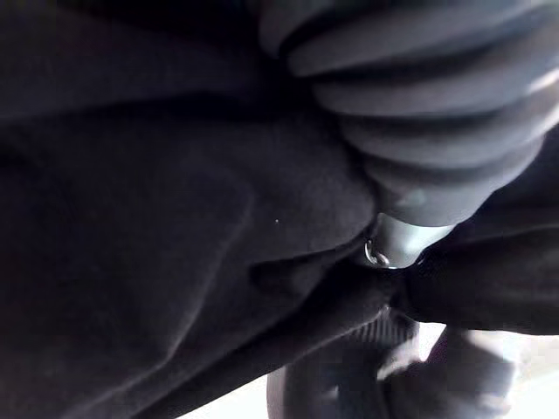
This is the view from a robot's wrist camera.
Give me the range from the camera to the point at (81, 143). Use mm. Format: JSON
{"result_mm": 58}
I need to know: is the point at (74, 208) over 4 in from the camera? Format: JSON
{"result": false}
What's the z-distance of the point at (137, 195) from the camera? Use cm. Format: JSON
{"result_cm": 6.2}
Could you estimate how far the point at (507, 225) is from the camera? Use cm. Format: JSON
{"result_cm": 8.2}
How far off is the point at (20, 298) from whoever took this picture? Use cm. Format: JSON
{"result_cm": 5.6}
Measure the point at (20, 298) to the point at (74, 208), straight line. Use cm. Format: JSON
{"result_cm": 2.2}
